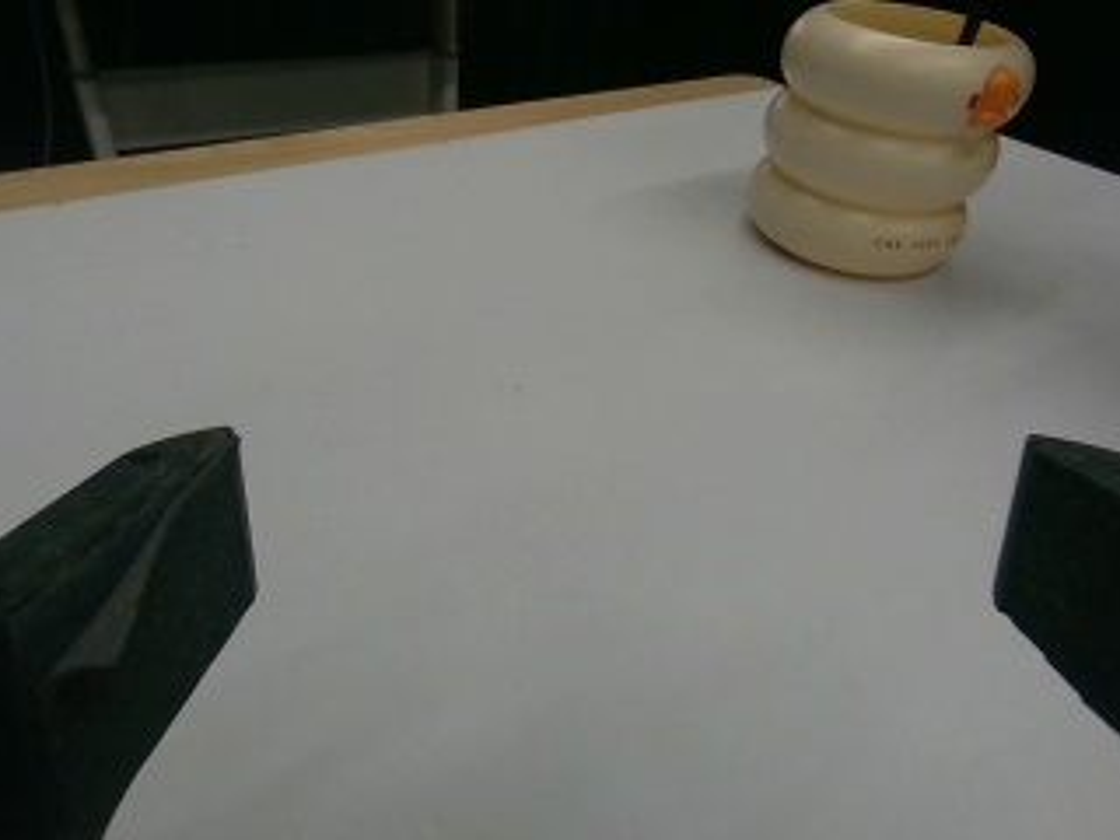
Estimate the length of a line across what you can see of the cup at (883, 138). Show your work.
True span ~ 9.7 cm
Edges: (768, 110), (992, 166)
Span in pixels = sqrt((992 - 768)**2 + (166 - 110)**2) = 231 px
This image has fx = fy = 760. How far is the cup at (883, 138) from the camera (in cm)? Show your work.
Distance = focal length * true span / span in pixels = 760 * 9.7 / 231 = 31.9 cm
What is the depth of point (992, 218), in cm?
42.5
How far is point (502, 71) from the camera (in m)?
1.818
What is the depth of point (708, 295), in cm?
32.7
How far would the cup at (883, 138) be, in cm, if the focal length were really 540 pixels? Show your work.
Distance = focal length * true span / span in pixels = 540 * 9.7 / 231 = 22.7 cm
